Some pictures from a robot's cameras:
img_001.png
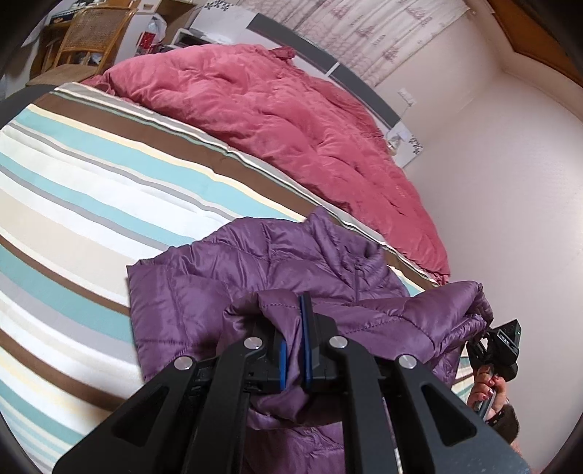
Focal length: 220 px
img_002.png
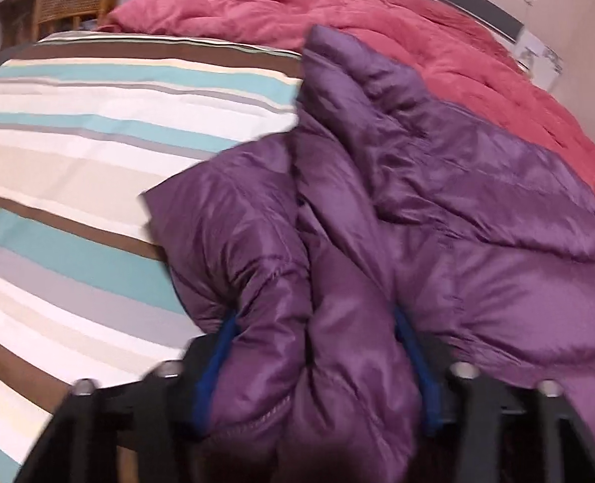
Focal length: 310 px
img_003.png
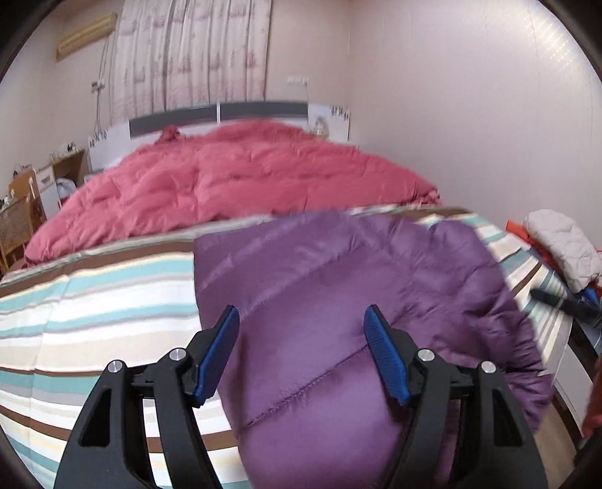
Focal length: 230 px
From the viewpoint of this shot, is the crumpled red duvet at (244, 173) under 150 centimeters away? Yes.
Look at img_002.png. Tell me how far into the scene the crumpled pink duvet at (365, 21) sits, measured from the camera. Approx. 52.7 centimeters.
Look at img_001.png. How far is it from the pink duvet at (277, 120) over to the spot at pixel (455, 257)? Approx. 174.5 centimeters.
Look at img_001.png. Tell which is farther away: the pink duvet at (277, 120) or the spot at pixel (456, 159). The spot at pixel (456, 159).
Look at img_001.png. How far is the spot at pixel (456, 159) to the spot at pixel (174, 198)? Approx. 253.3 centimeters.
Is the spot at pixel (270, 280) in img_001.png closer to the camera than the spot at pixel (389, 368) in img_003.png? No.
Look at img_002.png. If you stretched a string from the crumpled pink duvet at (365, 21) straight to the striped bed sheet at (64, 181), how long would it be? Approx. 64.6 centimeters.
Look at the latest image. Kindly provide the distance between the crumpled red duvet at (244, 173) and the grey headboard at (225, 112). Approx. 157.7 centimeters.
